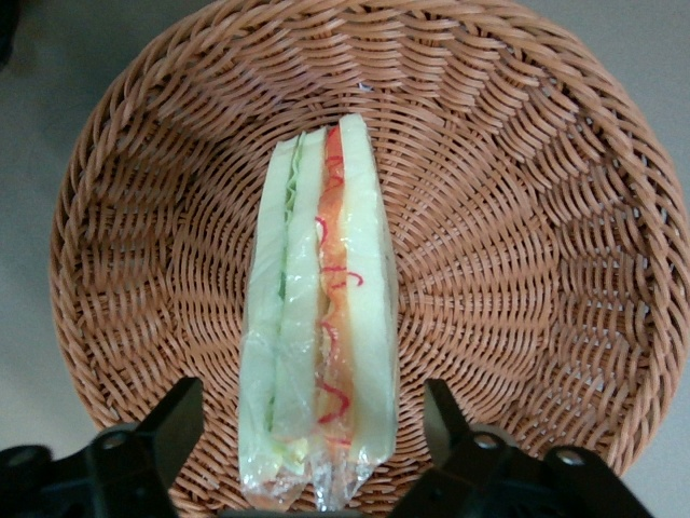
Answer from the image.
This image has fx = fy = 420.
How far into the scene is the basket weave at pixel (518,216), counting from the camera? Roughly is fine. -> Its depth is about 212 mm.
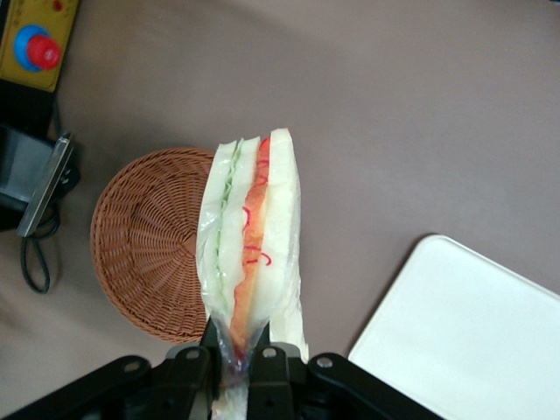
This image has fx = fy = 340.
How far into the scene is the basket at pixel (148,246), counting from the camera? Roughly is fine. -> Its depth is about 538 mm.
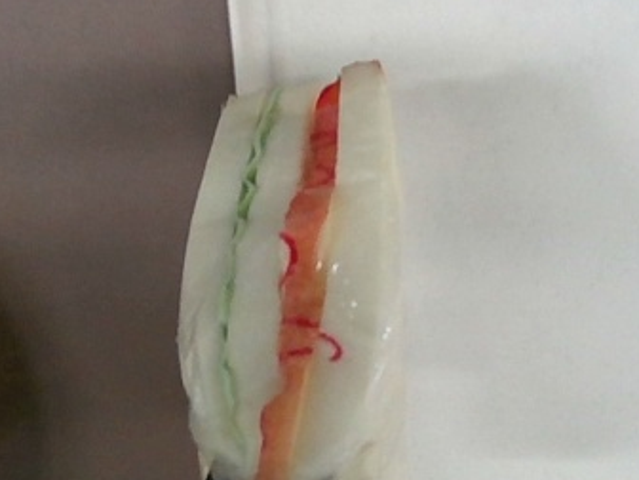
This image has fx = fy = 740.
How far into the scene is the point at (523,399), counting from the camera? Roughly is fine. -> Its depth is about 298 mm.
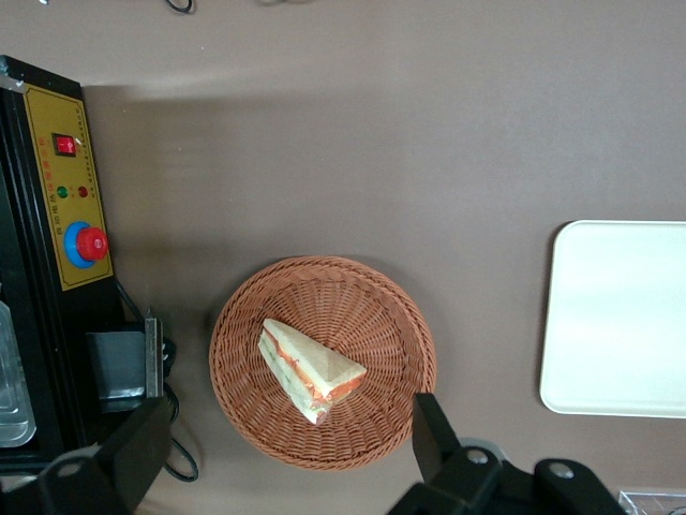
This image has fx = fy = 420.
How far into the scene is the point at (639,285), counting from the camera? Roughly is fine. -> Its depth is about 538 mm.
